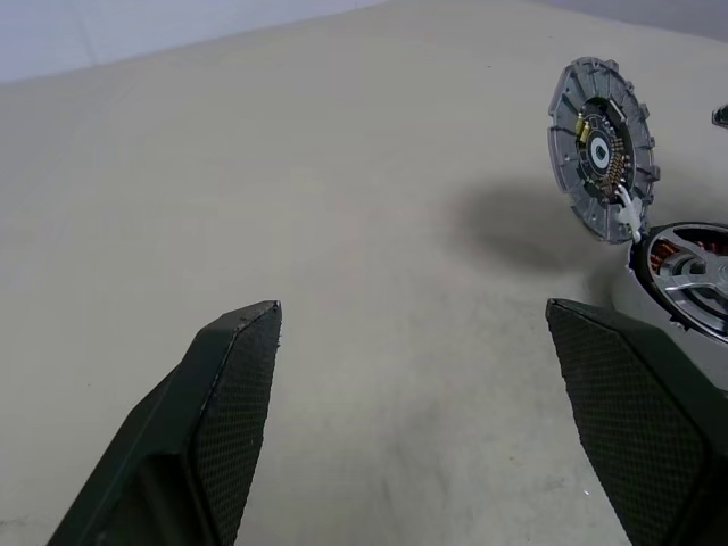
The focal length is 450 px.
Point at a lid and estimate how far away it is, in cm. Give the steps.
Position in the image: (600, 141)
Edges: (587, 58), (618, 242)
Apparent span = √((618 − 587)² + (242 − 58)²) = 187 px
Physical span ≈ 9.0 cm
Depth = focal length × physical span ÷ apparent span = 450 × 9.0 ÷ 187 = 21.7 cm
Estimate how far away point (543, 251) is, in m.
0.26
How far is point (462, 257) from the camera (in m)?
0.26
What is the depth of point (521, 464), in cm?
18.0
